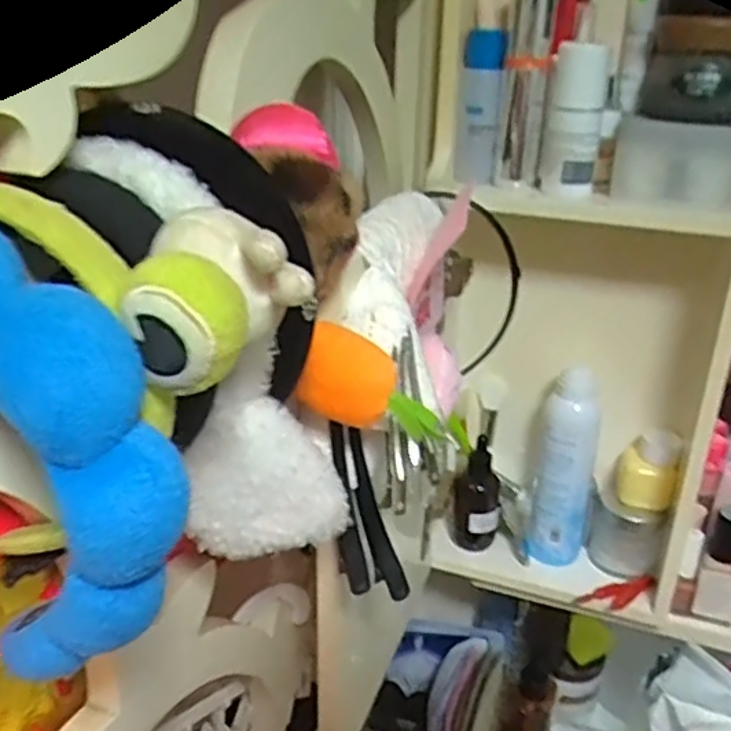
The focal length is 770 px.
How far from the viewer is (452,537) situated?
2.493ft

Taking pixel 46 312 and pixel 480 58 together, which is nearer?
pixel 46 312

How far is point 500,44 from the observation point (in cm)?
57.9

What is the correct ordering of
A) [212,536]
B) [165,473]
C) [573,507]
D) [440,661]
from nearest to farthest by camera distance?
[165,473], [212,536], [573,507], [440,661]

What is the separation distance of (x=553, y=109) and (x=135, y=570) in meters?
0.471

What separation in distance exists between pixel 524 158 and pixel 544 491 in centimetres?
30.7

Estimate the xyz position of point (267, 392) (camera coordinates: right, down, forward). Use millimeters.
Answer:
(-41, 11, 320)

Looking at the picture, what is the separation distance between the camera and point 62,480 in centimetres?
22.1

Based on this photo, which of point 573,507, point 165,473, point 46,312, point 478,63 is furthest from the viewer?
point 573,507

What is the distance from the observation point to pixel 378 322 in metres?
0.402

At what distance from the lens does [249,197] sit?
30.8 cm

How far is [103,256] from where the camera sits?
0.240 meters

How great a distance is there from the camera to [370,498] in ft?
1.421

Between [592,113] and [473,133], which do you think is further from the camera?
[473,133]

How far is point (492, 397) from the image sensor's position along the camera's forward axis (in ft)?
2.553

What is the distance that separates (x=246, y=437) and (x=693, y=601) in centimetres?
55.1

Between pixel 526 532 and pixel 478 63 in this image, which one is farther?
pixel 526 532

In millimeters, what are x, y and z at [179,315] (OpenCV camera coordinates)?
(-52, -14, 217)

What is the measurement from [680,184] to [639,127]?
52 mm

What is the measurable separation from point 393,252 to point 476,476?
366 mm

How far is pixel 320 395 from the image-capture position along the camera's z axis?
35.9 cm

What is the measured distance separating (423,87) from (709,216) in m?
0.247

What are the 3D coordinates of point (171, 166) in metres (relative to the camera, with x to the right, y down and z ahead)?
(-0.075, -0.076, 0.297)
